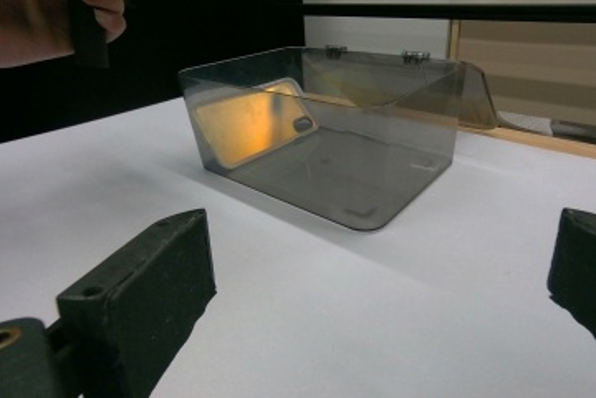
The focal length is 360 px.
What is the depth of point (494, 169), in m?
0.358
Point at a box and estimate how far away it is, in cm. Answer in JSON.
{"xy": [323, 123], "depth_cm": 24.5}
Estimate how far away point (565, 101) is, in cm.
128.2
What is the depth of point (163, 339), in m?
0.071
